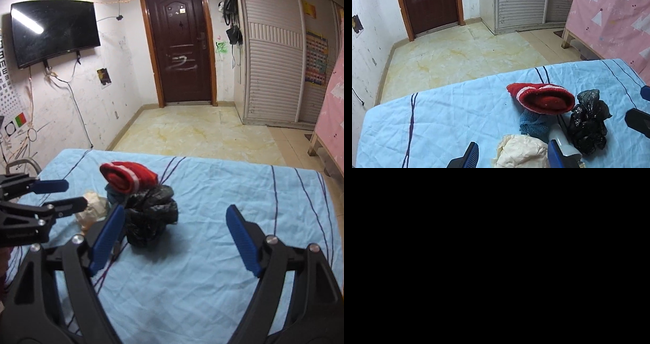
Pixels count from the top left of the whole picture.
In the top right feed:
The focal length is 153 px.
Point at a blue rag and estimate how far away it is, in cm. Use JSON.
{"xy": [533, 127], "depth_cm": 16.0}
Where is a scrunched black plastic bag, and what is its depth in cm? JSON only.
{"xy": [588, 127], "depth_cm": 15.0}
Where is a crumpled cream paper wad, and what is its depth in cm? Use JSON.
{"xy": [523, 161], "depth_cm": 12.5}
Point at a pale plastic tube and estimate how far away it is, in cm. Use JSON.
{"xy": [563, 144], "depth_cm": 14.9}
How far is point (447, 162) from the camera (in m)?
0.152
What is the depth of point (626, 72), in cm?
27.7
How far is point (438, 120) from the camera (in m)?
0.183
